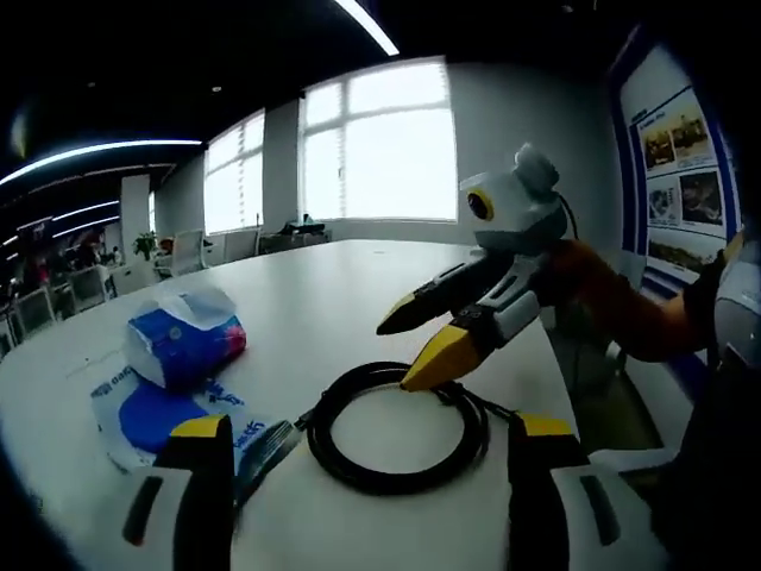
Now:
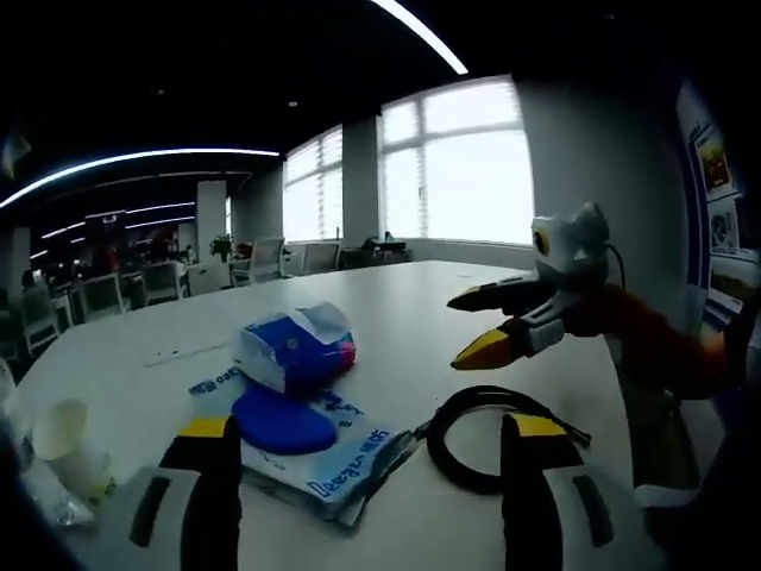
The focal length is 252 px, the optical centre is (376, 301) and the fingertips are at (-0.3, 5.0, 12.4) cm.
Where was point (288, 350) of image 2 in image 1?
[170, 340]
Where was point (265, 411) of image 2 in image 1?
[149, 408]
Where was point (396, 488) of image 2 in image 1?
[273, 490]
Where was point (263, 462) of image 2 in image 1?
[137, 463]
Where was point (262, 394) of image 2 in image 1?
[150, 391]
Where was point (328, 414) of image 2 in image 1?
[208, 407]
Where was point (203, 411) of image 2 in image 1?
[100, 413]
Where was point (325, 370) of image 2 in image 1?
[210, 359]
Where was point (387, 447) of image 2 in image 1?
[258, 441]
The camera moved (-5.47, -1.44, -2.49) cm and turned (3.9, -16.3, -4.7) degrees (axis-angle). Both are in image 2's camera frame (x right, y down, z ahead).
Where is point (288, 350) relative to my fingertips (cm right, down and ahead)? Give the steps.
Match in image 1: (170, 340)
Lens distortion: too large to triangulate
Depth by eye ≈ 25.1 cm
Right of the camera ≈ -9.4 cm
Down from the camera ≈ 5.1 cm
Offset = (right, down, depth) − fingertips = (-9.4, 5.1, 25.1) − (-0.3, 5.0, 12.4) = (-9.1, 0.1, 12.7) cm
Would closing now pinch that exact spot? no
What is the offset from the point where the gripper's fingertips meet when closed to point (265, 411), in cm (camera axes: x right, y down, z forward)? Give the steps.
Match in image 1: (149, 408)
Lens distortion: too large to triangulate
Depth by eye ≈ 20.4 cm
Right of the camera ≈ -10.4 cm
Down from the camera ≈ 10.2 cm
Offset = (right, down, depth) − fingertips = (-10.4, 10.2, 20.4) − (-0.3, 5.0, 12.4) = (-10.1, 5.2, 8.0) cm
Would closing now pinch that exact spot? no
